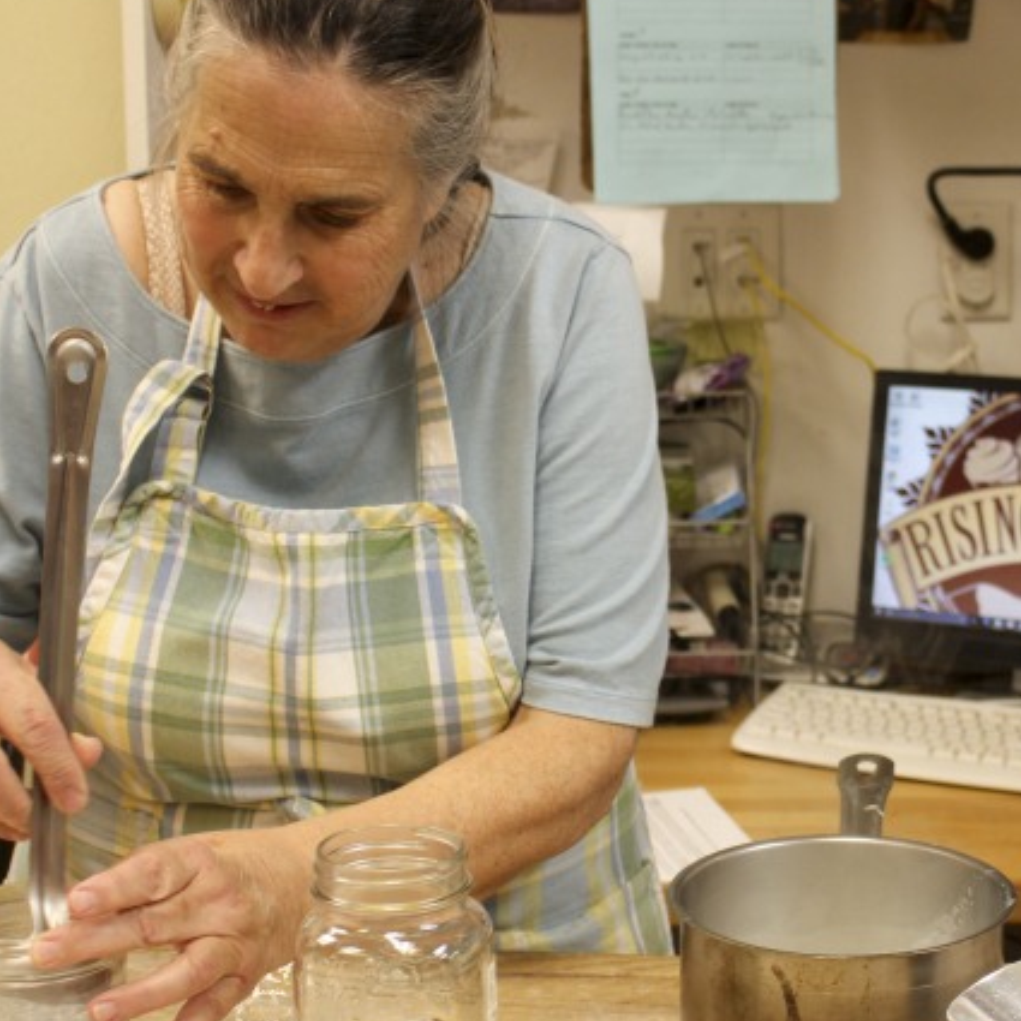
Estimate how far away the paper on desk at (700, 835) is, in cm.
202.3
